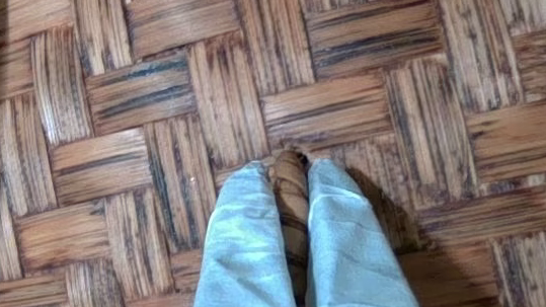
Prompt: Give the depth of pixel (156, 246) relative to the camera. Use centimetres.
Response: Estimated at 13.5 cm.

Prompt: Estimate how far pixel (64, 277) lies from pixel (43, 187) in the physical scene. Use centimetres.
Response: approx 2.0 cm

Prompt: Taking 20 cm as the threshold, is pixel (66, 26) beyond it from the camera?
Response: no

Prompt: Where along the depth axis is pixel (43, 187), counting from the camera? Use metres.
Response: 0.143 m or so.

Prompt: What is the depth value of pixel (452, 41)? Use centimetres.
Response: It's roughly 12.7 cm from the lens.

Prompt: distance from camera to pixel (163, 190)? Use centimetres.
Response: Roughly 13.6 cm from the viewpoint.

